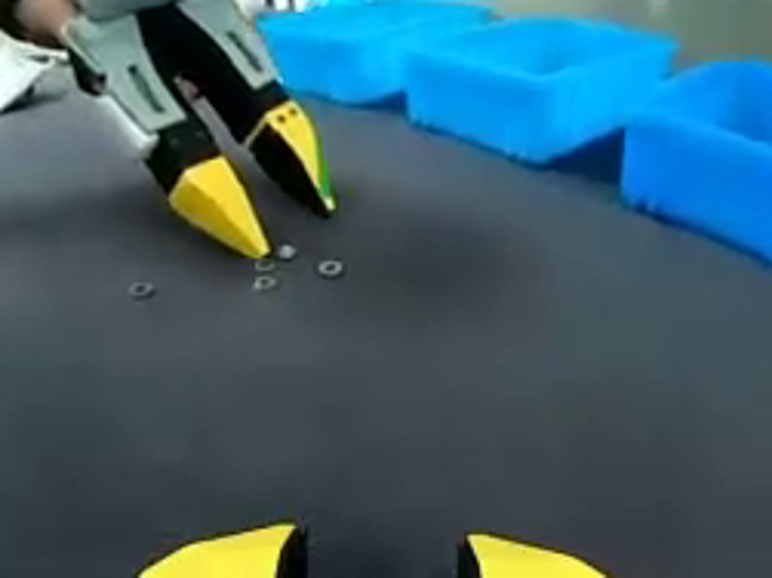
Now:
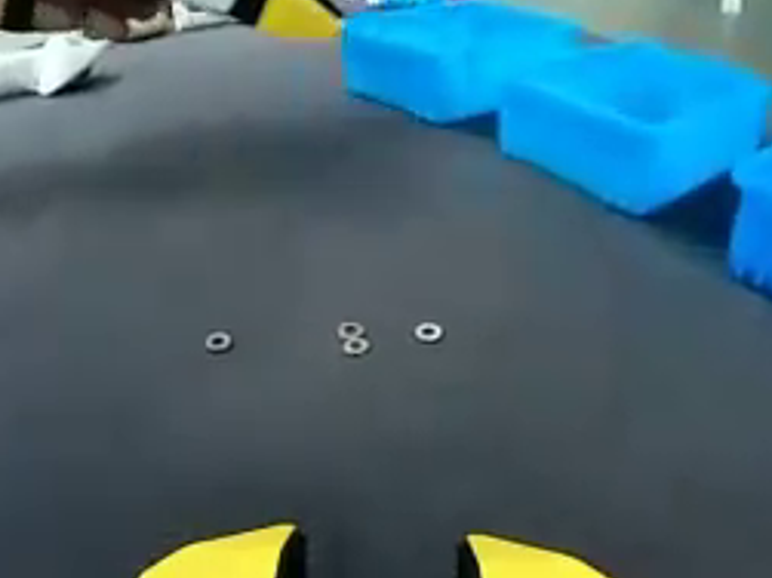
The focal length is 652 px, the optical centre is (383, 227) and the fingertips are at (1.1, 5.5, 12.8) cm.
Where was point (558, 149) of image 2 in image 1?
[462, 112]
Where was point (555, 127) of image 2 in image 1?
[458, 92]
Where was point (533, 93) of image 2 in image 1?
[434, 62]
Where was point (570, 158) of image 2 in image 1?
[473, 118]
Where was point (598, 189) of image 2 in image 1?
[500, 144]
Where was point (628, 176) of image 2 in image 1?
[528, 128]
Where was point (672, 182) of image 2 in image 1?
[570, 129]
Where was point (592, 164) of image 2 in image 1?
[493, 121]
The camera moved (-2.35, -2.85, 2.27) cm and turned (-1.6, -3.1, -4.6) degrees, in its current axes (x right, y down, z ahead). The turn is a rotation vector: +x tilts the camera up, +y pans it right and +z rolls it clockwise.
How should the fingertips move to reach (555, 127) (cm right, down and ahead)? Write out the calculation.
Same point in image 1: (458, 92)
Lens distortion: too large to triangulate
Depth: about 34.1 cm
Right of the camera: about 9.3 cm
Down from the camera: about -5.4 cm
From the fingertips = (right, down, depth) - fingertips = (9.3, -5.4, 34.1) - (1.1, 5.5, 12.8) = (8.2, -10.9, 21.3) cm
Between the fingers? no
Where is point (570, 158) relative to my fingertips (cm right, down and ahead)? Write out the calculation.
Same point in image 1: (473, 118)
Lens distortion: too large to triangulate
Depth: about 34.1 cm
Right of the camera: about 10.1 cm
Down from the camera: about -3.7 cm
From the fingertips = (right, down, depth) - fingertips = (10.1, -3.7, 34.1) - (1.1, 5.5, 12.8) = (9.0, -9.2, 21.3) cm
Between the fingers? no
